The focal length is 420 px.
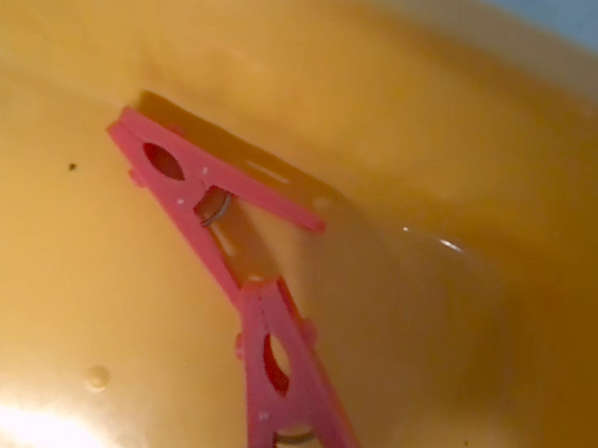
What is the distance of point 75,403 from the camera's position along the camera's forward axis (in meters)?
0.107

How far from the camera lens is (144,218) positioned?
0.109 metres

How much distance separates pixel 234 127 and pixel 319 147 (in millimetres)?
22

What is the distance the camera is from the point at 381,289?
11.9 centimetres

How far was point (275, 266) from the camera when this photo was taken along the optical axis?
0.114 metres

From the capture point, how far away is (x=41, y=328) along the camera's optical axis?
0.346 feet

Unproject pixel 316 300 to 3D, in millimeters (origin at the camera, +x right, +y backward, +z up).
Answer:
(4, -116, -19)

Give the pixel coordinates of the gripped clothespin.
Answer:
(282, 394)

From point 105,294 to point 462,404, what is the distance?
101mm

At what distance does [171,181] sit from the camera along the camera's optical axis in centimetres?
10.6

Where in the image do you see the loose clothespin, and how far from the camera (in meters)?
(193, 180), 0.107 meters

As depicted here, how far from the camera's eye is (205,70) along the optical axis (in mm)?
96

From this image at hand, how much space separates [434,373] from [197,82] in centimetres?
9.5

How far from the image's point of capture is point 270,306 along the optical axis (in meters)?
0.100

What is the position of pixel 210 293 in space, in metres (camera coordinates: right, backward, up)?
(-0.024, -0.112, -0.017)

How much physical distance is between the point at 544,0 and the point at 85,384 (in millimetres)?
161
